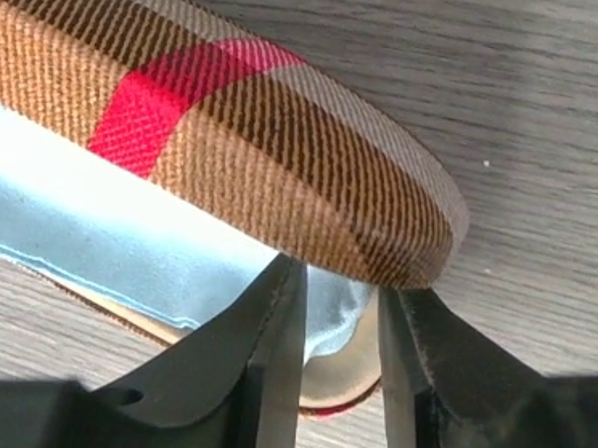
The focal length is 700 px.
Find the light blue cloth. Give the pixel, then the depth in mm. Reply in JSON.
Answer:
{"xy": [81, 227], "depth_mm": 177}

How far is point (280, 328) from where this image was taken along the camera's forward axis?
4.21 inches

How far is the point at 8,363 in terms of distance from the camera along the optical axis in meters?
0.241

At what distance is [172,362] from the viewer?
9.1cm

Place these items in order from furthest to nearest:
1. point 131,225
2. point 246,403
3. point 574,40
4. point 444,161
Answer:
1. point 131,225
2. point 444,161
3. point 574,40
4. point 246,403

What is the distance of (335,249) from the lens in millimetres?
104

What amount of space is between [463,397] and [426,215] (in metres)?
0.040

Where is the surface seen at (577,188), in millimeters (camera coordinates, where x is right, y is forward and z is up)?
(58, 141, 7)

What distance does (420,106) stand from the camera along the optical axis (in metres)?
0.148

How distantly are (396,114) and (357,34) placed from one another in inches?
0.76

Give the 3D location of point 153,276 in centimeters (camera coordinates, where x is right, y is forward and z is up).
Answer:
(-3.5, 17.2, -1.3)

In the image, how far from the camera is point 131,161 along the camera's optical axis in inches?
3.98

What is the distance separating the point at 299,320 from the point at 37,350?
0.419ft

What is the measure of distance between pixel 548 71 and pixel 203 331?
0.278 ft

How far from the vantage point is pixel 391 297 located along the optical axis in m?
0.116

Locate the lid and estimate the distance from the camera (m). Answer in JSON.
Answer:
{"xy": [81, 34], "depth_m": 0.097}

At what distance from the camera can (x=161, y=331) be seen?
180mm

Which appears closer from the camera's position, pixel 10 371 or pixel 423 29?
pixel 423 29

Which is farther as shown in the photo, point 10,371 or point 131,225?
point 10,371
